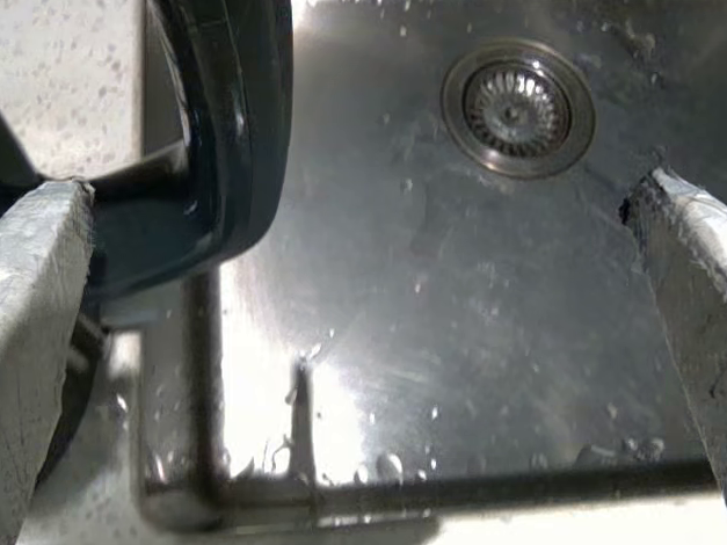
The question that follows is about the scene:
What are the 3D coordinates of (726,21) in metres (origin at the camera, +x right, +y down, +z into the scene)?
(0.291, -0.203, 0.624)

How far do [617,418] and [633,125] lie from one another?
22.2 cm

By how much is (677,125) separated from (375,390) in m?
0.312

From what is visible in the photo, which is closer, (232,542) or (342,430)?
(232,542)

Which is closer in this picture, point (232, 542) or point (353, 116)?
point (232, 542)

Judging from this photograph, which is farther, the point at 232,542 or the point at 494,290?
the point at 494,290

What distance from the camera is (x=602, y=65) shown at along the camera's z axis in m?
0.600

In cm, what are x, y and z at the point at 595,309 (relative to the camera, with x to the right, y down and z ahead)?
(16.1, 2.5, 54.4)

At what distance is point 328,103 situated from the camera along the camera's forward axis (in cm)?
56.1

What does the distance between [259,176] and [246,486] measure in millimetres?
376

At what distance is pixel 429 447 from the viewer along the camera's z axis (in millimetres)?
505

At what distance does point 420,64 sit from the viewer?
1.903ft

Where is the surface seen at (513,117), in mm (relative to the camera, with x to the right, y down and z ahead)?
(112, -118, 578)

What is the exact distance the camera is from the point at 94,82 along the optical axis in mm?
305

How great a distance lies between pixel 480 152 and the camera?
56.6 cm

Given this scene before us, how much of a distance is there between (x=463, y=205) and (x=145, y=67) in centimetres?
29.4

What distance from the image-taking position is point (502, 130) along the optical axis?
0.574 meters

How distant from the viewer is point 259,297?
515 mm

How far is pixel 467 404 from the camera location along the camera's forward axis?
51.6cm

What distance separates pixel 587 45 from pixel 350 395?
0.334m

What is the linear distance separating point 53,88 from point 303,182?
254mm
